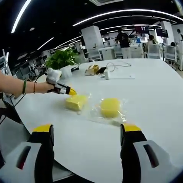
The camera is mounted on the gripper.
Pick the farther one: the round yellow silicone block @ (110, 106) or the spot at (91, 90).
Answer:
The spot at (91, 90) lies farther out.
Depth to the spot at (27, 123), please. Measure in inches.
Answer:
It's 14.1 in away.
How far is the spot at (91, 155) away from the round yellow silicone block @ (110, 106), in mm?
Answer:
About 187 mm apart.
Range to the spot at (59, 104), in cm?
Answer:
It's about 45.6 cm away.
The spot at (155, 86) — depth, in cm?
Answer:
Roughly 36.0 cm from the viewpoint.
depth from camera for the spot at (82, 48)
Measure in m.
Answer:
Roughly 5.141 m from the viewpoint.
